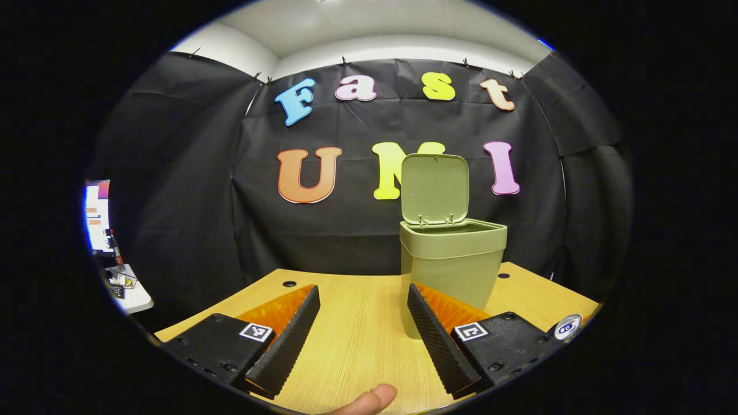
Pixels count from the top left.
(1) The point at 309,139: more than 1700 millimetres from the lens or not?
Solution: no
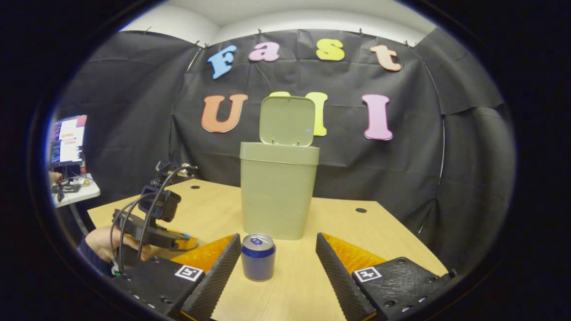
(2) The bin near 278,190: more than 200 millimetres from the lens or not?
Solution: yes
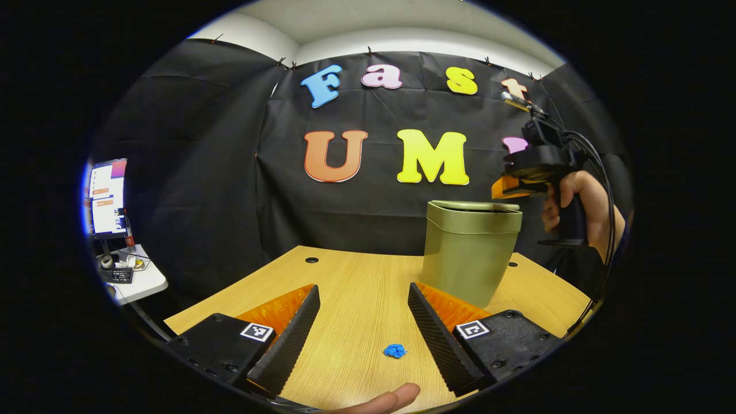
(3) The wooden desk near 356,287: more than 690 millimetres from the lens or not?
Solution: no
